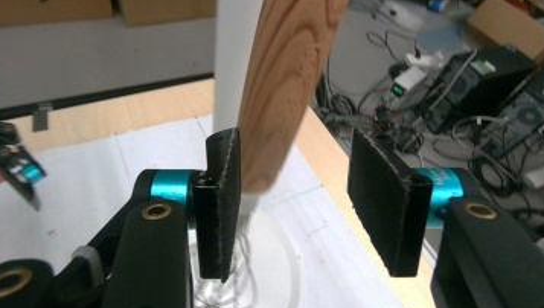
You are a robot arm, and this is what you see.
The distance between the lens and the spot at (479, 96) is 56.7 inches.
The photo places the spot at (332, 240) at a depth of 18.1 inches.
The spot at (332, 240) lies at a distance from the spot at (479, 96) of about 52.1 inches.
